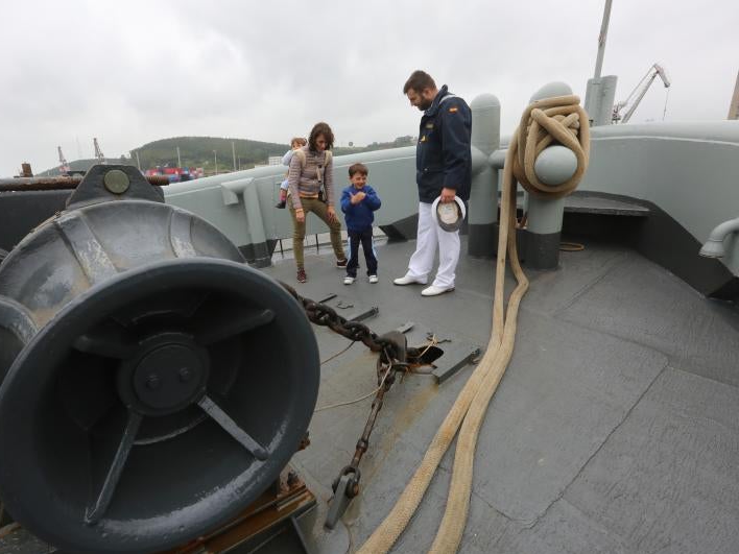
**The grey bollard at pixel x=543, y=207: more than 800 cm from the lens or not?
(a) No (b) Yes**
a

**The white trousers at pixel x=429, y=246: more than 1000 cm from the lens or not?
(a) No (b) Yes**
a

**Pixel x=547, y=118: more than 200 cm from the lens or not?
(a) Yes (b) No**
a

